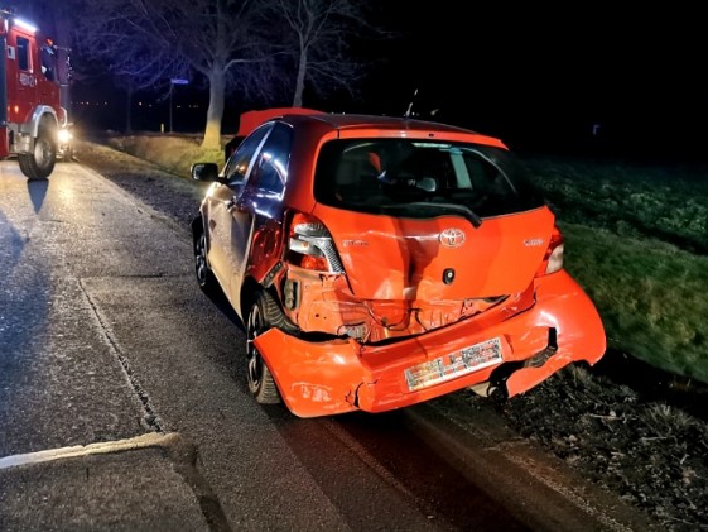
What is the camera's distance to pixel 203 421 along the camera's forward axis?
436cm

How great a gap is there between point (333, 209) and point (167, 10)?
1952 cm

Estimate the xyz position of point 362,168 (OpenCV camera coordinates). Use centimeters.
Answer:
(5, -59, 460)

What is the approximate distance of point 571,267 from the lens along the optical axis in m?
8.40

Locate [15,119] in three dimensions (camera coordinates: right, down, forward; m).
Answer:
(-6.33, -2.74, 13.87)

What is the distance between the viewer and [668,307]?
6960 mm

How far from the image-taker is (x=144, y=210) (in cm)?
1193

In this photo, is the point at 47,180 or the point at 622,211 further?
the point at 47,180

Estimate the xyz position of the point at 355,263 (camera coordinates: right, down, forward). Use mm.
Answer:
(6, -14, 4084)

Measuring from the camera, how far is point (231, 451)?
4020 mm

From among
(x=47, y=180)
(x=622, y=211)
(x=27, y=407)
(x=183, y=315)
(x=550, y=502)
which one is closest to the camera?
(x=550, y=502)

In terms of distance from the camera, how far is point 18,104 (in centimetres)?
1389

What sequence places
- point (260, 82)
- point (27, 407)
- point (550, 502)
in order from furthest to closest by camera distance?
point (260, 82)
point (27, 407)
point (550, 502)

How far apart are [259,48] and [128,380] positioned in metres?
19.4

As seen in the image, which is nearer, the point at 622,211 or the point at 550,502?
the point at 550,502

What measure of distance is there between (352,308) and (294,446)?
82 cm

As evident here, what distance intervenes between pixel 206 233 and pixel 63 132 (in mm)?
11294

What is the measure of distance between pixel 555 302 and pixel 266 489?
204 centimetres

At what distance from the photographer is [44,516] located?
130 inches

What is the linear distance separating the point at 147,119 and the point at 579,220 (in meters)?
33.5

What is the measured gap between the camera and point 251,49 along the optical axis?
913 inches

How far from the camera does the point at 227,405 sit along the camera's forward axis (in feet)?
15.1

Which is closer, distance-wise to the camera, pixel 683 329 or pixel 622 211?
pixel 683 329
